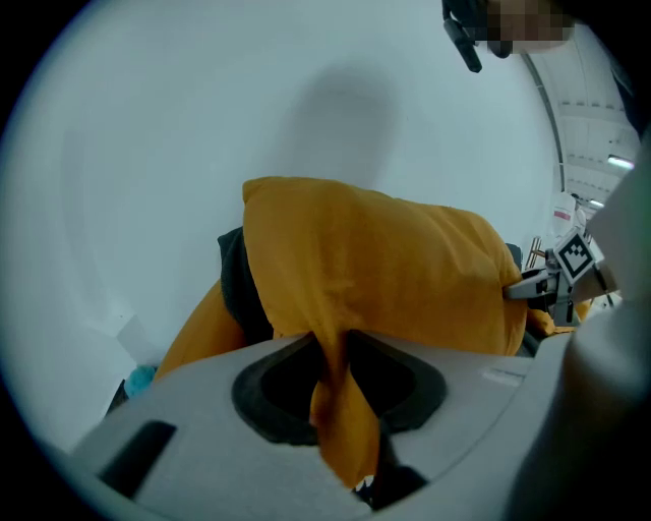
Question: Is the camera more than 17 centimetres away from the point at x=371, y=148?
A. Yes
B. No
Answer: A

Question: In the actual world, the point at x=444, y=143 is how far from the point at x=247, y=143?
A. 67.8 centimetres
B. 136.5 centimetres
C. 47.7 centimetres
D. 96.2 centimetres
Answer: C

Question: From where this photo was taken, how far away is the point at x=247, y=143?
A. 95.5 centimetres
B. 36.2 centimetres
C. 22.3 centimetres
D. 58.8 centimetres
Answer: C

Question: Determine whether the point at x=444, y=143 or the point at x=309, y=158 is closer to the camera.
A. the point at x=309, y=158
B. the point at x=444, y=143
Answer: A

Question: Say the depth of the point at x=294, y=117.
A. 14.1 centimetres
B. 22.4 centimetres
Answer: B

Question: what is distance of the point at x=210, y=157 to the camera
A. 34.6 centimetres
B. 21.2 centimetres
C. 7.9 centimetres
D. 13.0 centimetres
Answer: B

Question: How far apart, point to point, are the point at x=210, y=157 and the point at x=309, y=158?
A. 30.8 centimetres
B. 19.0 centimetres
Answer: B

